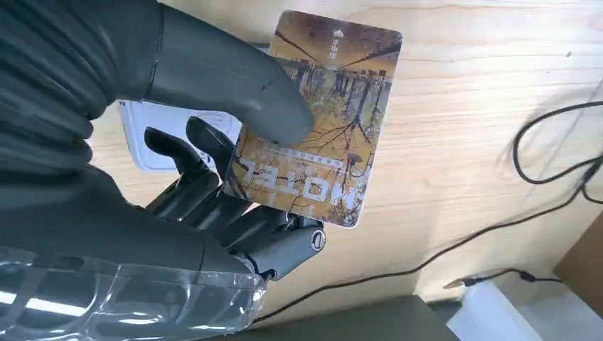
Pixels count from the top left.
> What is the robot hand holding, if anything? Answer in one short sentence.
It is holding an orange-brown card with a picture of bare trees on it.
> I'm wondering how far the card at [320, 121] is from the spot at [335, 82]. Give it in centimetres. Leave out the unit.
1.7
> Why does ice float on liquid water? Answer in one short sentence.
Ice floats because it is less dense than liquid water.
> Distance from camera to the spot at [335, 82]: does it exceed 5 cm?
yes
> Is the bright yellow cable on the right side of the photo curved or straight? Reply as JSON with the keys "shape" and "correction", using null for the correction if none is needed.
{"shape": "curved", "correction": "The cable is black, not bright yellow."}
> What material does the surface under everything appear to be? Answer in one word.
Wood
